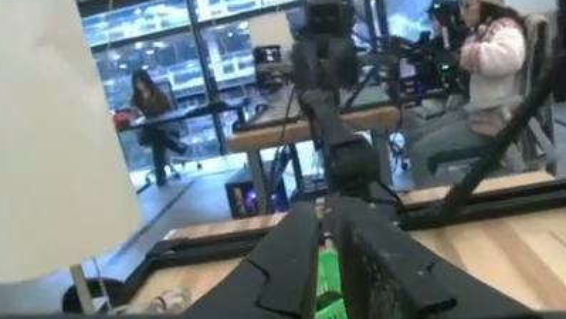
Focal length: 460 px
Farther one, pixel (308, 272) or pixel (261, 0)?
Answer: pixel (261, 0)
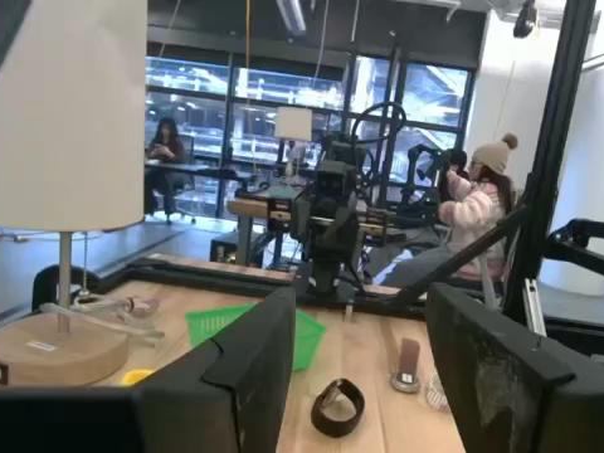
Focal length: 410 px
Farther one, pixel (225, 72) or pixel (282, 297)?
Answer: pixel (225, 72)
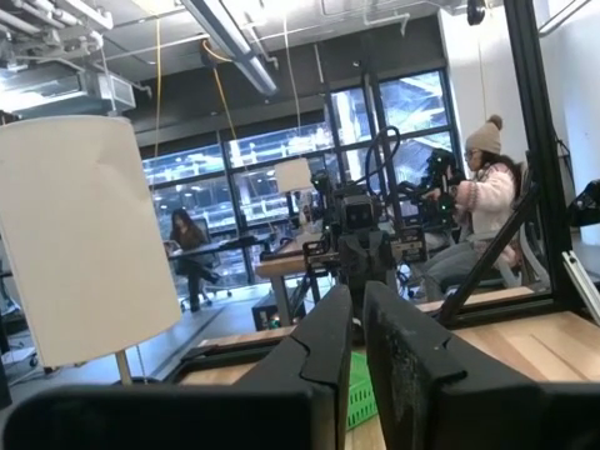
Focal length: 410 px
Farther one, pixel (226, 365) or pixel (330, 88)?
Answer: pixel (330, 88)
